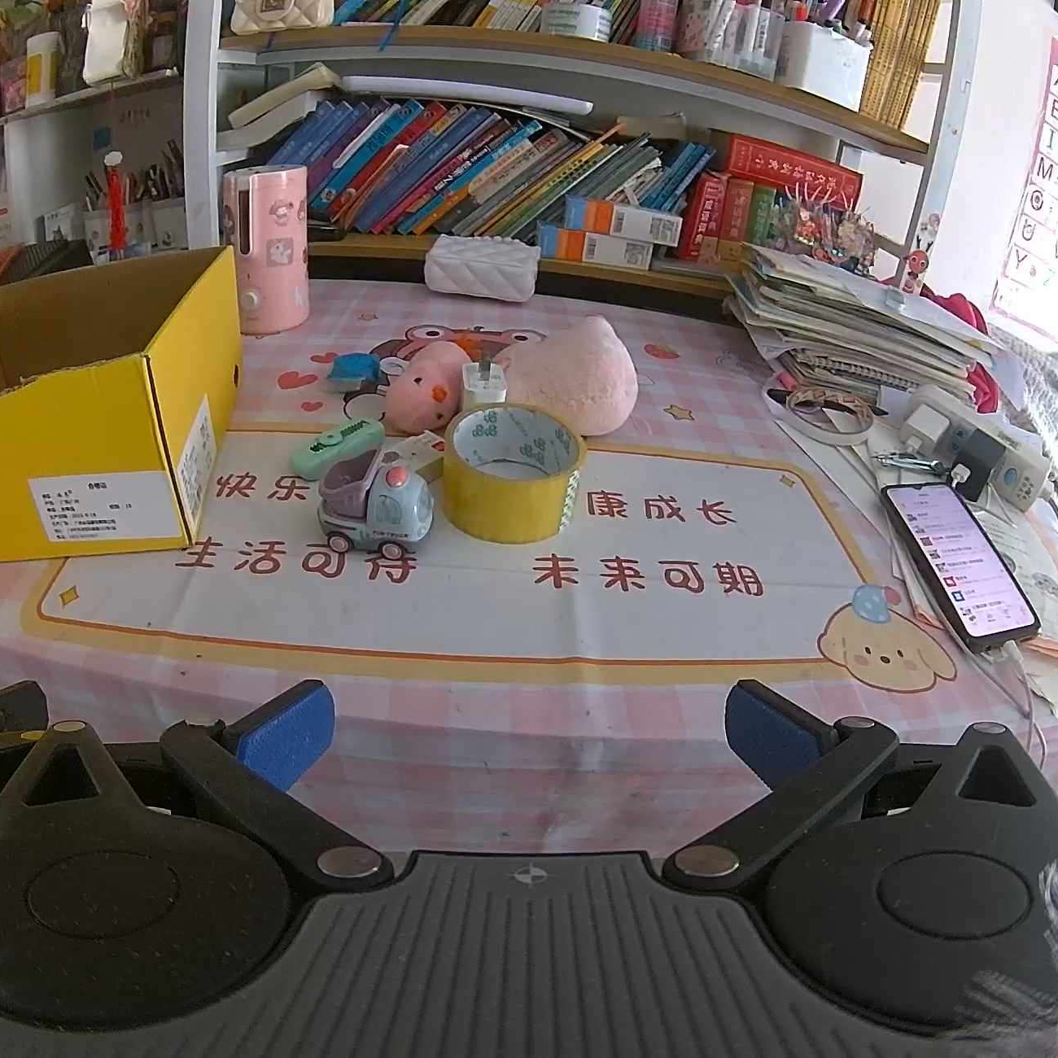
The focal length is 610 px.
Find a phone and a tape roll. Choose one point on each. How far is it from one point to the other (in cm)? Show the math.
Phone: pixel (962, 567), depth ≈ 34.5 cm
Tape roll: pixel (523, 490), depth ≈ 31.5 cm
Gap across the image ≈ 30.9 cm
Depth gap = 34.5 - 31.5 = 3.0 cm
Straight-line distance = sqrt(gap across the image^2 + depth gap^2) = sqrt(30.9^2 + 3.0^2) = 31.0 cm
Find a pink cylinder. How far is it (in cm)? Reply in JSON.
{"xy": [261, 207], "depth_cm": 44.3}
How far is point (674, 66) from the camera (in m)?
0.517
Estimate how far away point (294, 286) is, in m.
0.515
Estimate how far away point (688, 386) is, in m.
0.534
